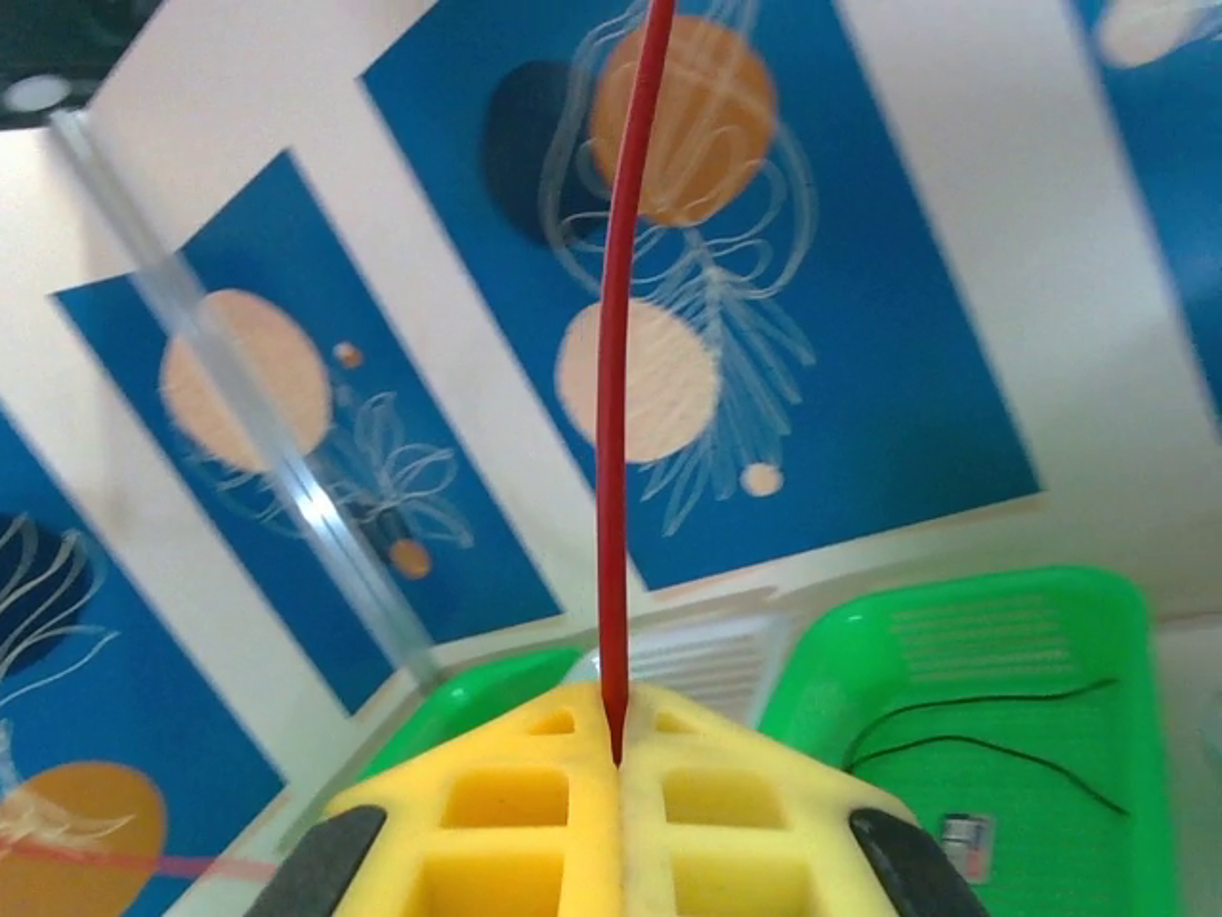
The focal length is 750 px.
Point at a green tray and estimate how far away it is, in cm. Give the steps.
Position in the image: (489, 688)
Endpoints: (392, 736), (577, 648)
Apparent size = sqrt((577 - 392)**2 + (736 - 648)**2) = 205 px
Real size ~ 25.6 cm
Distance from the camera = focal length * real size / apparent size = 750 * 25.6 / 205 = 93.7 cm
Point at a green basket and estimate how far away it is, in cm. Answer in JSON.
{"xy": [1062, 631], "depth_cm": 58.1}
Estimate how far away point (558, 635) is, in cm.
94.9
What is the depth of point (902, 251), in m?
0.596
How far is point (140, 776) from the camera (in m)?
0.765
